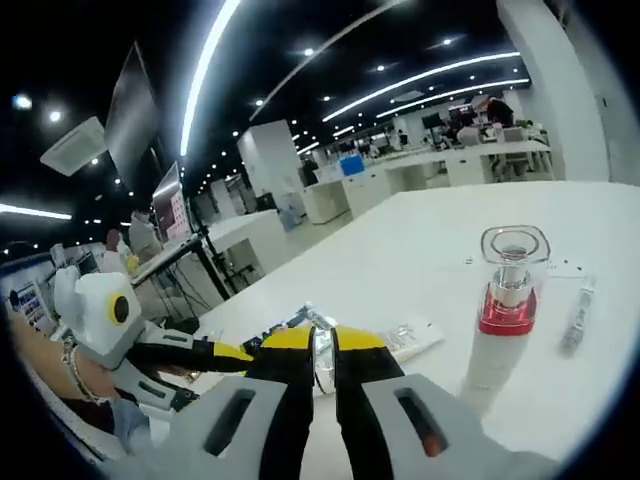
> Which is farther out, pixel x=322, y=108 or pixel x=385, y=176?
Pixel x=322, y=108
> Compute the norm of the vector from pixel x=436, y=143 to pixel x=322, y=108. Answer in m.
Roughly 3.04m
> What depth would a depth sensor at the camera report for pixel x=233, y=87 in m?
Roughly 2.64m
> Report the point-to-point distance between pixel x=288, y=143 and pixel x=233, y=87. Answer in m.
Roughly 2.34m
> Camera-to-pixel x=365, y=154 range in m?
Roughly 5.13m
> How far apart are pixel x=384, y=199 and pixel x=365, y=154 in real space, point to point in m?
Roughly 3.02m
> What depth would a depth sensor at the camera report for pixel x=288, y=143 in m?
Roughly 4.89m
